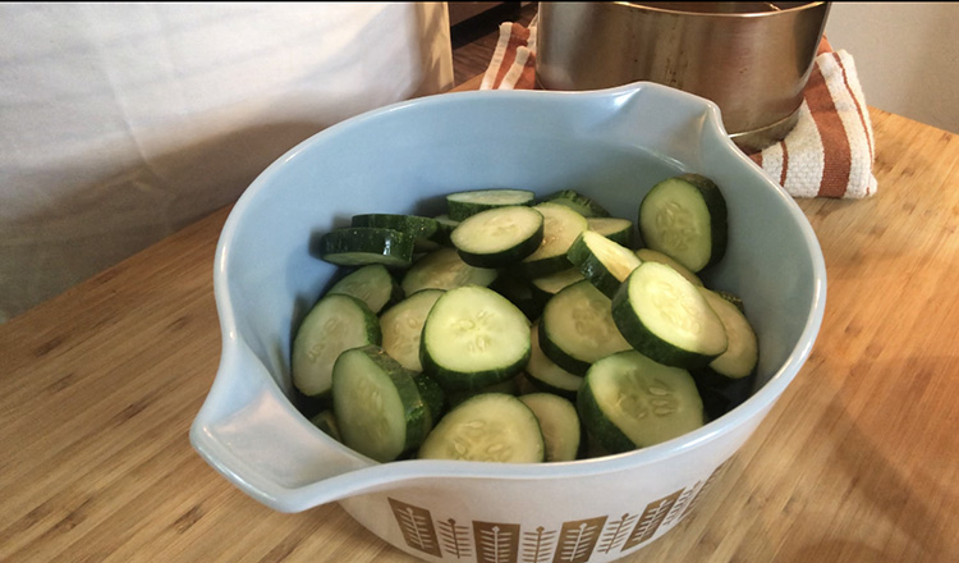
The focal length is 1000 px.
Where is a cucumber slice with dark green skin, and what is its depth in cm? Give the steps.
Position in the image: (637, 402)
Opposite edges: (577, 399), (701, 404)
Apparent size = sqrt((701 - 577)**2 + (404 - 399)**2) = 124 px
Physical size ~ 4.8 cm
Depth = focal length * physical size / apparent size = 1000 * 4.8 / 124 = 38.7 cm
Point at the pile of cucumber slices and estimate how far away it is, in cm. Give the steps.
Position in the image: (526, 328)
Opposite edges: (292, 351), (740, 305)
Apparent size = sqrt((740 - 292)**2 + (351 - 305)**2) = 450 px
Physical size ~ 19.0 cm
Depth = focal length * physical size / apparent size = 1000 * 19.0 / 450 = 42.2 cm
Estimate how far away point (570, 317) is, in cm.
42.6
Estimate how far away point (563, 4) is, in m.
0.503
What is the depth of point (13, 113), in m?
0.439
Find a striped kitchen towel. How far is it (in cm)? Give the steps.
Position in the image: (790, 159)
Opposite edges: (495, 51), (871, 147)
Apparent size = sqrt((871 - 495)**2 + (147 - 51)**2) = 388 px
Physical size ~ 22.4 cm
Depth = focal length * physical size / apparent size = 1000 * 22.4 / 388 = 57.7 cm
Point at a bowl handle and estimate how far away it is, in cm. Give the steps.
Position in the image: (269, 439)
Opposite edges: (212, 387), (336, 499)
Apparent size = sqrt((336 - 212)**2 + (499 - 387)**2) = 167 px
Physical size ~ 5.6 cm
Depth = focal length * physical size / apparent size = 1000 * 5.6 / 167 = 33.5 cm
